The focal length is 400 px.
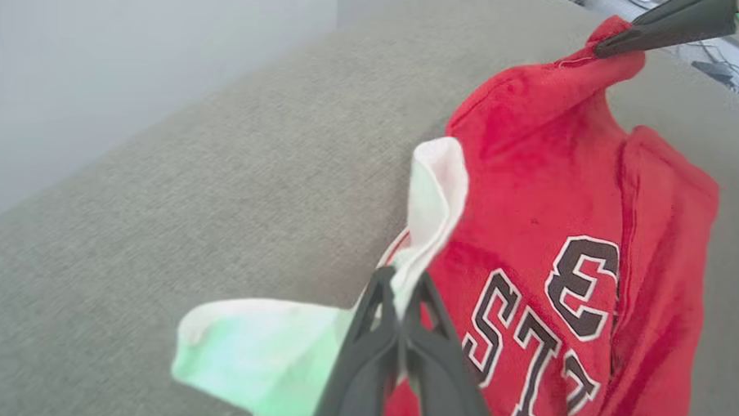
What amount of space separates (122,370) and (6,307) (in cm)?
8.5

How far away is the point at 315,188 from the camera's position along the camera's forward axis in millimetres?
298

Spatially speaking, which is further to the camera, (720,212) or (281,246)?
(720,212)

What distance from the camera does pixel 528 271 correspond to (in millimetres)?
256

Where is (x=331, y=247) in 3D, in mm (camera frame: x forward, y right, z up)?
(265, -24, -25)

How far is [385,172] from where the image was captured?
31.0cm

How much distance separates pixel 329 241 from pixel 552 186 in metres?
0.17

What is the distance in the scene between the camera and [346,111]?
1.175 feet

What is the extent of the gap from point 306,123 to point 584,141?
0.24 meters

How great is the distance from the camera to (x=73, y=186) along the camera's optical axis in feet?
0.96

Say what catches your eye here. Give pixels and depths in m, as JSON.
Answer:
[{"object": "garment", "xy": [581, 198], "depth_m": 0.296}]

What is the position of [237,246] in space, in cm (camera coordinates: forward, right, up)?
(26.3, -8.3, -2.4)

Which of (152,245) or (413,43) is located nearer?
(152,245)

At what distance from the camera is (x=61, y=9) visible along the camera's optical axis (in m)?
0.35

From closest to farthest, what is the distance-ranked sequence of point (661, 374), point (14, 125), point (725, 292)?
point (661, 374) → point (725, 292) → point (14, 125)

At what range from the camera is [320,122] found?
0.35 m

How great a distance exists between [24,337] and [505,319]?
0.875ft

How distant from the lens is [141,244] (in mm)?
263
